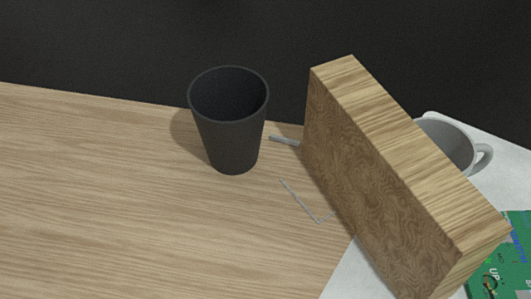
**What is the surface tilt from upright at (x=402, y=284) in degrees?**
0

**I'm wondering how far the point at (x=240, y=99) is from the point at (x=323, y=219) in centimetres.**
17.1

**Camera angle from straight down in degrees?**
38

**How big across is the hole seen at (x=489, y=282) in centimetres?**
1.6

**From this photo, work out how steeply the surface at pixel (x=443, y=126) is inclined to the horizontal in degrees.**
89

